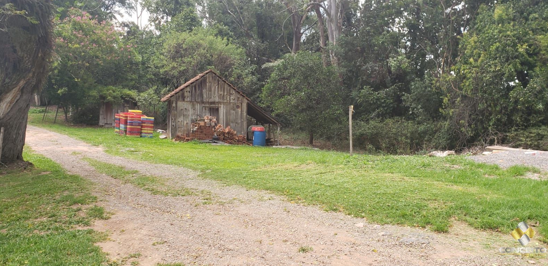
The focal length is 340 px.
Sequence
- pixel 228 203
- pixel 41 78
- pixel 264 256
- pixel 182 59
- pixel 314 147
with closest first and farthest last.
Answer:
1. pixel 264 256
2. pixel 228 203
3. pixel 41 78
4. pixel 314 147
5. pixel 182 59

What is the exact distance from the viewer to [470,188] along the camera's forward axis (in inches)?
281

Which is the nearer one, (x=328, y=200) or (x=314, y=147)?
(x=328, y=200)

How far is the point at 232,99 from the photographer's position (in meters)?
20.6

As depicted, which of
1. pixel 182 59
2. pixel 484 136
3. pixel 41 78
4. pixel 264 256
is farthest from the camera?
pixel 182 59

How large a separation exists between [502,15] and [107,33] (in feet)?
90.4

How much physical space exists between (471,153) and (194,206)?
1328 cm

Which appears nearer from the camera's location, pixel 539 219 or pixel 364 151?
pixel 539 219

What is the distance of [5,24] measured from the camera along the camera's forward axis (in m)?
9.32

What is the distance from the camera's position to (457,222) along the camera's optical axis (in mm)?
5244

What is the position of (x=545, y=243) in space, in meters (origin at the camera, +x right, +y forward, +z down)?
(3.49, 4.45, 1.42)

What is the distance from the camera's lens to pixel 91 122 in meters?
29.0

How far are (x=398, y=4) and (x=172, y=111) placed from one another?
1770 centimetres

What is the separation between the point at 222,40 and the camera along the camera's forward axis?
1155 inches

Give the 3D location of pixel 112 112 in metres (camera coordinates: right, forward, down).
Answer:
(-13.28, 28.27, -1.67)

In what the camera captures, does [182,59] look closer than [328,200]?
No

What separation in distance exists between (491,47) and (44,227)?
2001cm

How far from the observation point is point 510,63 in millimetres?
17184

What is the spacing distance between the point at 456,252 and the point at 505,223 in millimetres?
1397

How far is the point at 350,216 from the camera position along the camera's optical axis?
224 inches

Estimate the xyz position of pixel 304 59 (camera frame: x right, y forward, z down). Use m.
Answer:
(1.95, 21.93, -4.71)

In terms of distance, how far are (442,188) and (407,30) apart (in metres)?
20.8

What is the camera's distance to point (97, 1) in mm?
37294
